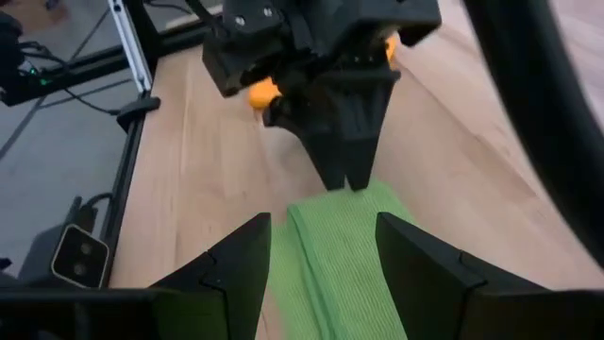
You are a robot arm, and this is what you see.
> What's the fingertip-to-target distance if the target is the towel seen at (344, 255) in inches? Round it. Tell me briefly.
I estimate 5 inches.
